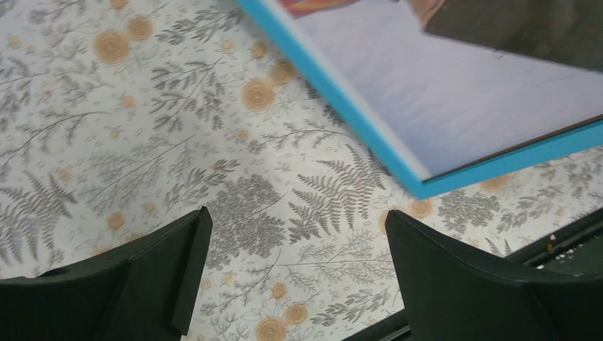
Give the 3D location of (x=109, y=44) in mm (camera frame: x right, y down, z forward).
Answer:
(-231, -154, 361)

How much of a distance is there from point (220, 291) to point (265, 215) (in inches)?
4.48

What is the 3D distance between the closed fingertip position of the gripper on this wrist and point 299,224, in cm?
24.6

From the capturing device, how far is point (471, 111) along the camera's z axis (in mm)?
290

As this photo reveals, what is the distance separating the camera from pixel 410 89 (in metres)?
0.312

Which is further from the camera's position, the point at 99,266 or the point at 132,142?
the point at 132,142

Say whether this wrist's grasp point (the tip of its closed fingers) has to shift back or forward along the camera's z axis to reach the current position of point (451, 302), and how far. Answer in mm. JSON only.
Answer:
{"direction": "back", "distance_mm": 65}

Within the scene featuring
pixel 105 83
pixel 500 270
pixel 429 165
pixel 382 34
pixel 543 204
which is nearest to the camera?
pixel 500 270

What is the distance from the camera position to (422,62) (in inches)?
11.44

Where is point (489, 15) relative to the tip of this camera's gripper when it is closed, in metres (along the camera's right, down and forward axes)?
(0.144, -0.139, 0.081)

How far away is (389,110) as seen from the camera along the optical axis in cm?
33.9

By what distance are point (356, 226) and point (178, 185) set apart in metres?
0.231

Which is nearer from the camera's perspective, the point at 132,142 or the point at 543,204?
the point at 132,142

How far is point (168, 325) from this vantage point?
0.101 m

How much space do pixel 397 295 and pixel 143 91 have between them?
41.4 cm

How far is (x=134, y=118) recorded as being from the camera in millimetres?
368

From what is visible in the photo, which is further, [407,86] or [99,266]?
[407,86]

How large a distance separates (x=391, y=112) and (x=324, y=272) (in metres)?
0.216

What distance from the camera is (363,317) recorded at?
405 millimetres

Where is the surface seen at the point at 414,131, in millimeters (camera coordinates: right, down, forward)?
(125, -47, 340)

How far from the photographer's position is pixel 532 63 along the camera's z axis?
23.5 centimetres

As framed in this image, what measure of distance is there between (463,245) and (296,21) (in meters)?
0.287

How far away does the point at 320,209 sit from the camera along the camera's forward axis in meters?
0.391

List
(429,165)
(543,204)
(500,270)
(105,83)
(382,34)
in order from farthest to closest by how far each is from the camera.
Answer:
(543,204) > (105,83) > (429,165) > (382,34) > (500,270)

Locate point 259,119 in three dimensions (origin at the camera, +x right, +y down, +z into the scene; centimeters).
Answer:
(-5.3, -6.7, 37.9)

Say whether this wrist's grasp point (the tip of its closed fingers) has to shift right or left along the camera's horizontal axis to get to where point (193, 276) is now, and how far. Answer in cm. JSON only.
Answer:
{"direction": "left", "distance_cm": 4.3}

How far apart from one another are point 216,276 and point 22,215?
0.799ft
